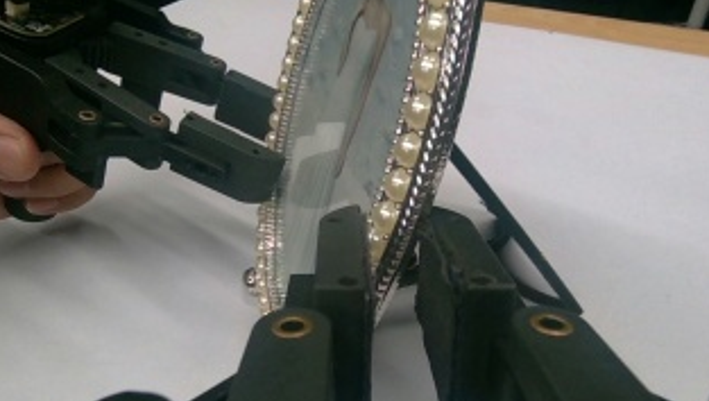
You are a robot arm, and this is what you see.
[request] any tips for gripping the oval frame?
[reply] Pinch it gently by its rim and avoid pressing hard on the glass or the pearl-like beads.
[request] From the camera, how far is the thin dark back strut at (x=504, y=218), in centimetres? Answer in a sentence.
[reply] The camera is 24.0 cm from the thin dark back strut at (x=504, y=218).
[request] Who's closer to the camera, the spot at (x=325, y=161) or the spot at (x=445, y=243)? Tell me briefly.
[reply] The spot at (x=445, y=243).
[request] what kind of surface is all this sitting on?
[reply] A plain white tabletop
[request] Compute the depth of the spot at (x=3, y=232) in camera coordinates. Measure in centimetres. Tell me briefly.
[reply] Looks like 26.8 cm.
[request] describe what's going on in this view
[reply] An oval frame with a beaded, silvery border stands tilted on a white surface, seen nearly edge-on. The dark jaws in the foreground are positioned around its edge, while a second dark gripper reaches in from the left and touches it. Part of a person's hand is visible at the left edge, by the second gripper.
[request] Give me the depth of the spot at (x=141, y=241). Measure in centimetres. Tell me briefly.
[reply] Depth: 25.3 cm.
